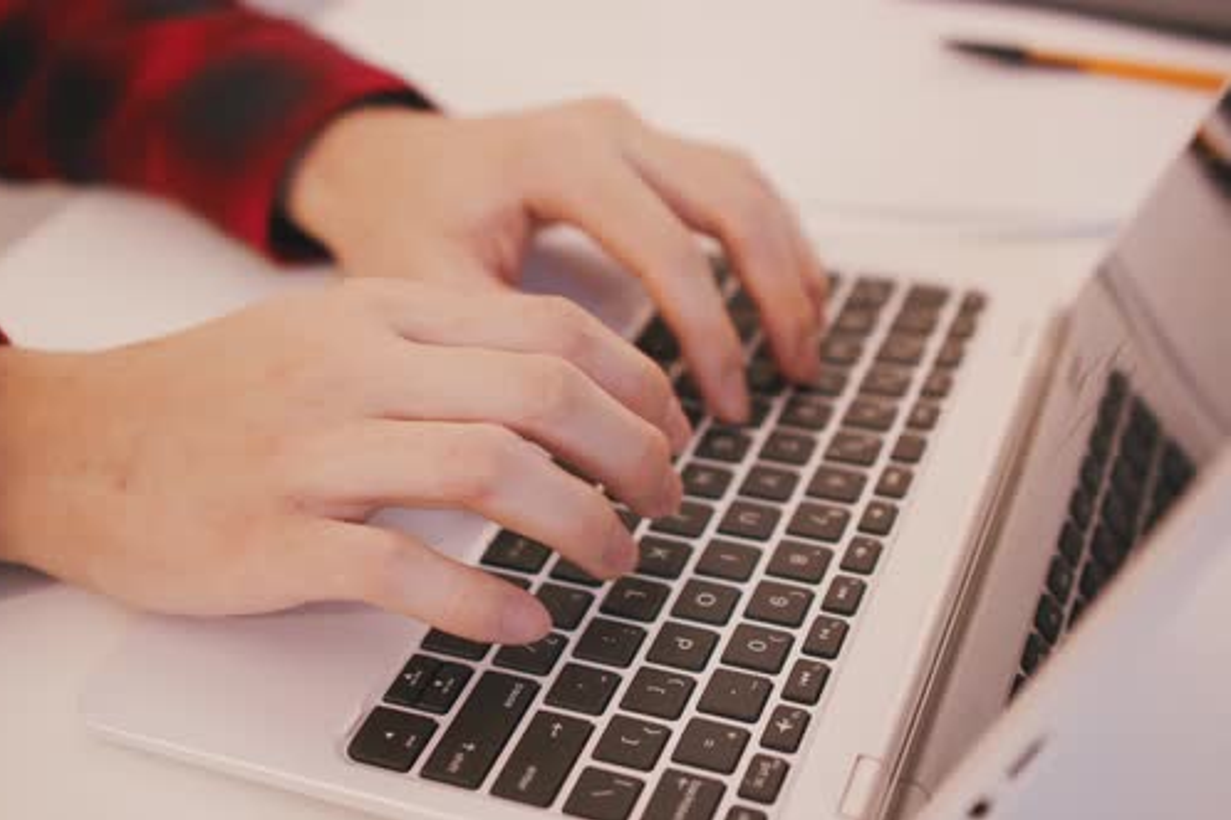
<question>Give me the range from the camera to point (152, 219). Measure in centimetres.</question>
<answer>79.2</answer>
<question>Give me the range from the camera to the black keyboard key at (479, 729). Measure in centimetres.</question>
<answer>54.5</answer>
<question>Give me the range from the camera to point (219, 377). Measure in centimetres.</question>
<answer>60.0</answer>
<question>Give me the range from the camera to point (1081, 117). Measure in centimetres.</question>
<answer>80.4</answer>
